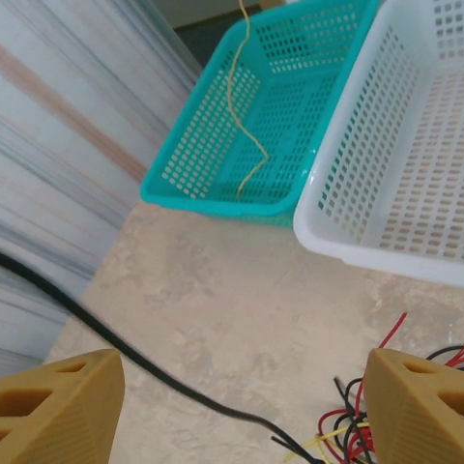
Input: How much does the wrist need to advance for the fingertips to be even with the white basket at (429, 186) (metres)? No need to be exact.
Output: 0.32 m
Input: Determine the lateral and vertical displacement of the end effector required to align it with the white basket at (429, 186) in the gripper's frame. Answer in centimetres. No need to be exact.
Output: 20 cm right and 7 cm down
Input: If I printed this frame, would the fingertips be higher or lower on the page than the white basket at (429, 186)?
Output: lower
